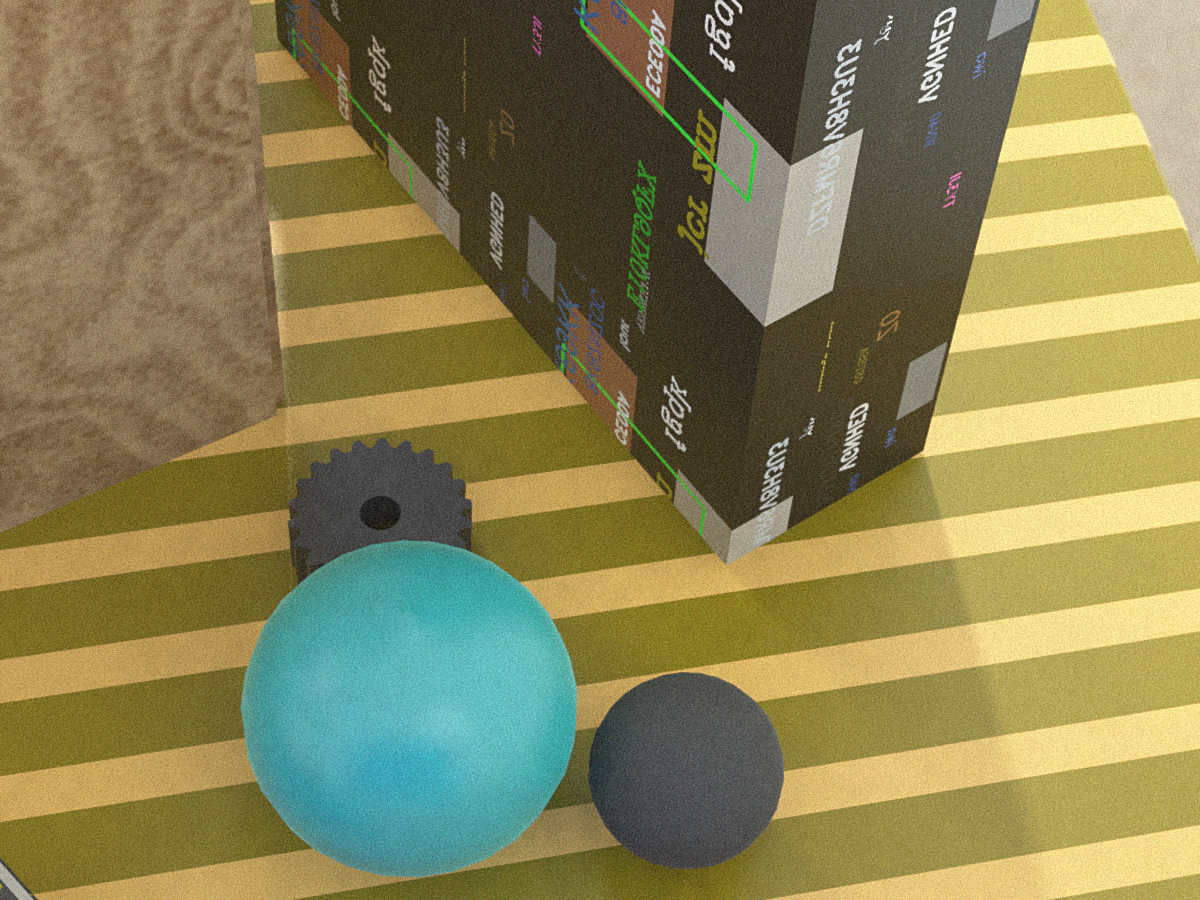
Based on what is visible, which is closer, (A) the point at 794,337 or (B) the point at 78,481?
(A) the point at 794,337

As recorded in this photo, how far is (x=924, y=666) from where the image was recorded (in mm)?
565

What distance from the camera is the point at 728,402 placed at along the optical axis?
536 millimetres

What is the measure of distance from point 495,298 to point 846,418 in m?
0.10

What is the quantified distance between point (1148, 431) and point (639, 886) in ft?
0.56

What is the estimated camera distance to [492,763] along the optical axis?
0.49 m

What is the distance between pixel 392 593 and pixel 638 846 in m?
0.07

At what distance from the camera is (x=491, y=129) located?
0.57m

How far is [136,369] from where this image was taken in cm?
55.5

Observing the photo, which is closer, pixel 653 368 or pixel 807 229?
pixel 807 229

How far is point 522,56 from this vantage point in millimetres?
543

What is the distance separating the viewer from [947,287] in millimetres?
543

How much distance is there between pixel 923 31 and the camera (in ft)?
1.52

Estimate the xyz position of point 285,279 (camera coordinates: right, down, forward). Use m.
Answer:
(-0.075, -0.041, 0.619)

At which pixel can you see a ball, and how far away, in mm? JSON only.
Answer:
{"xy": [686, 770], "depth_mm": 505}

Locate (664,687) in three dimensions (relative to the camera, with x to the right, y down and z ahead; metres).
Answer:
(0.013, 0.048, 0.517)

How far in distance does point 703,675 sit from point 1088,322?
159 mm

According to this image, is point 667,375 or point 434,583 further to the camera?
point 667,375
